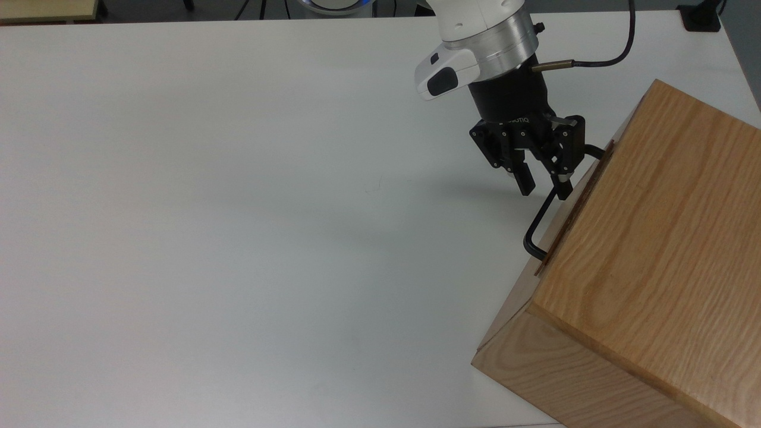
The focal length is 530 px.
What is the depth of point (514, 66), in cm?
53.1
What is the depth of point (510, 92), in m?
0.537
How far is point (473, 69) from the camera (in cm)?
52.2
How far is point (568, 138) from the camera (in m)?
0.549
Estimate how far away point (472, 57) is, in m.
0.516
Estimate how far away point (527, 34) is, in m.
0.514
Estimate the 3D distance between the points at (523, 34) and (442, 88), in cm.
9.2
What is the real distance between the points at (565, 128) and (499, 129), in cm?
8.1
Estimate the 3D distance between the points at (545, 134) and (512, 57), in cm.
10.0
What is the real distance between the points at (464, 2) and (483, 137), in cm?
18.5
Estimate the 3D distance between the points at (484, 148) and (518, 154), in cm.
4.2
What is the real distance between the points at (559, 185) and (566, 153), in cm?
5.6
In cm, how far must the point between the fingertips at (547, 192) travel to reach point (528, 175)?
3.1
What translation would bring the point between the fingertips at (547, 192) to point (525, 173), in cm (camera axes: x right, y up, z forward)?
-2.5, 2.4, 0.6
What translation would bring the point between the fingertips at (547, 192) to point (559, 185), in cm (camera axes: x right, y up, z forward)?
0.2, 0.6, -3.7
